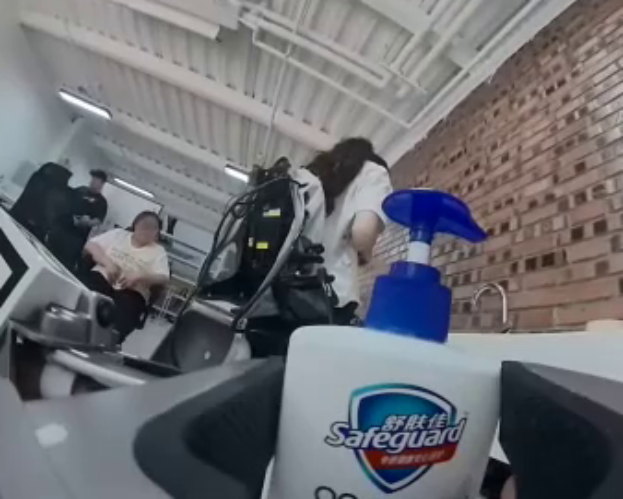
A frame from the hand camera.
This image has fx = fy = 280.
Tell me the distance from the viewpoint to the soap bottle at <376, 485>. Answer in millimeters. 62 millimeters
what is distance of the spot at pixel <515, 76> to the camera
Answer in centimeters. 99.6 centimeters
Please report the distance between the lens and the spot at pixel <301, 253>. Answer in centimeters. 60.0 centimeters
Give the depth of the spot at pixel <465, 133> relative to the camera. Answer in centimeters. 132.3 centimeters
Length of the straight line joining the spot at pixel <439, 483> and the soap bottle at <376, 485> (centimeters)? 1.9 centimeters
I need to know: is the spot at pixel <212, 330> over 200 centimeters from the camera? nope
